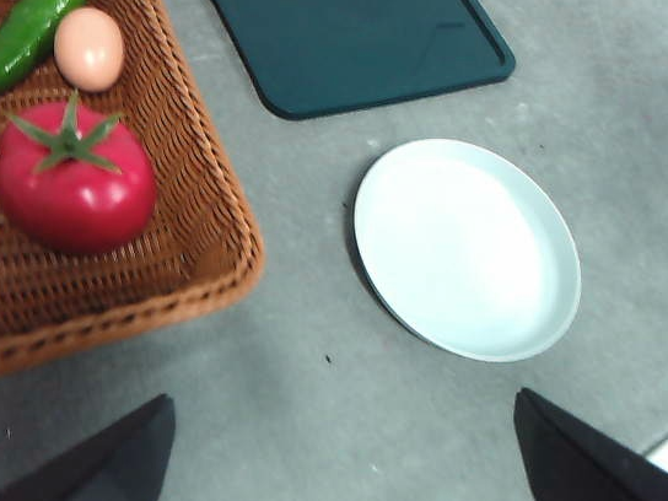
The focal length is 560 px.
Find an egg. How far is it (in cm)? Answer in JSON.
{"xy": [90, 48], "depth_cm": 35.7}
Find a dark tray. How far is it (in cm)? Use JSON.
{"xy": [357, 39], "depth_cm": 50.2}
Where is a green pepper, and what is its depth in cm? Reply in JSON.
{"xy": [12, 39], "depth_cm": 35.4}
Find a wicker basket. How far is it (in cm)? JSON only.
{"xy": [209, 242], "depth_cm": 33.7}
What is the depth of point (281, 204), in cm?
40.7
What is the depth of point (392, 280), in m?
0.40
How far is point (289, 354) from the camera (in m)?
0.36
